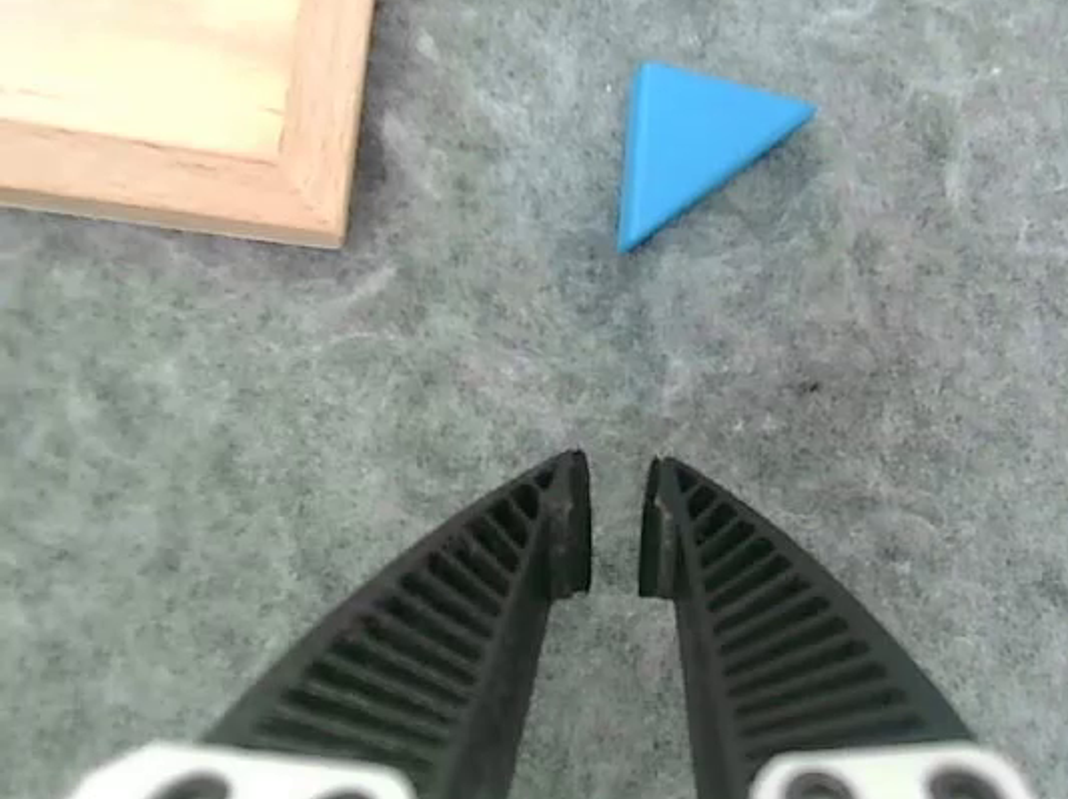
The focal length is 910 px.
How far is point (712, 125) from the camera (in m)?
0.169
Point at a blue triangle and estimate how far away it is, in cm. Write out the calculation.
Location: (692, 141)
Opposite edges: (637, 75), (721, 185)
Span in pixels = √((721 - 637)² + (185 - 75)²) = 138 px
Physical span ≈ 2.5 cm
Distance from the camera = focal length × physical span / span in pixels = 910 × 2.5 / 138 = 16.5 cm
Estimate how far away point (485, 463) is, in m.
0.154
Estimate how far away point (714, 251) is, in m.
0.172
